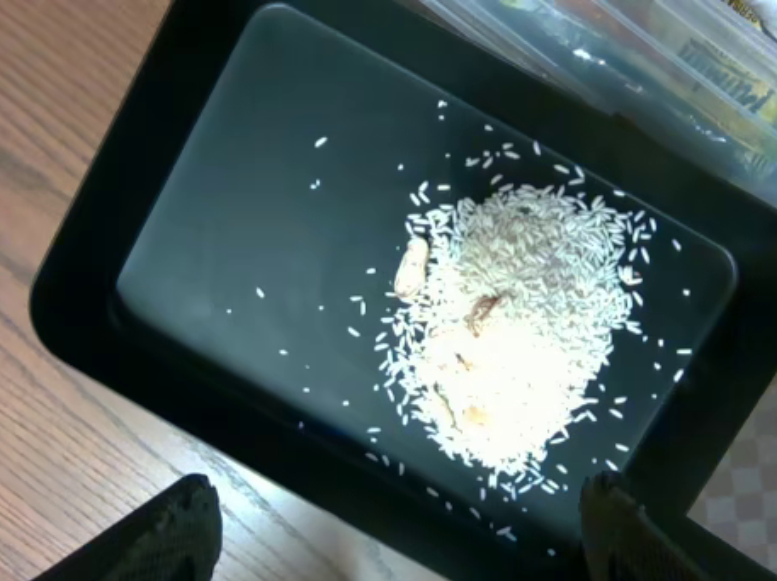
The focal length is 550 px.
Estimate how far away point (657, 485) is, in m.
0.23
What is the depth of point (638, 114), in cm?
22.7
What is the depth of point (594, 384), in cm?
24.9
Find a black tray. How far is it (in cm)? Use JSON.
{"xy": [150, 315], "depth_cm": 25.8}
